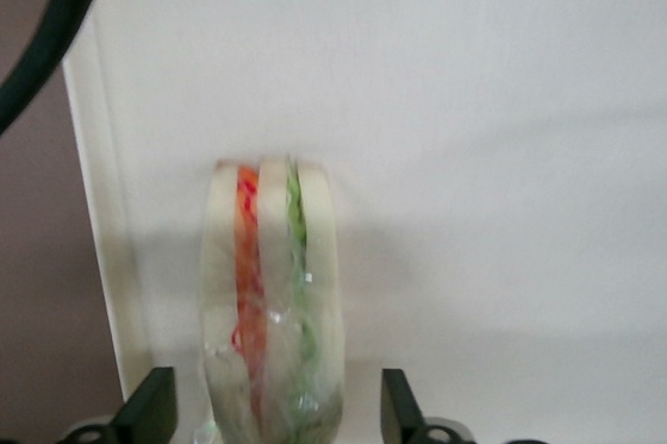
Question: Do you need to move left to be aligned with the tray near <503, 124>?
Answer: Nope

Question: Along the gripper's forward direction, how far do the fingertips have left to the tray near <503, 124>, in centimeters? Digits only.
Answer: 4.1

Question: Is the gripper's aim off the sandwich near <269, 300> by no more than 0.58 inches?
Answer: Nope

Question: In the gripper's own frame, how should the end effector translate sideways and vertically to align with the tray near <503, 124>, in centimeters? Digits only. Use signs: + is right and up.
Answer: [9.0, 9.3]

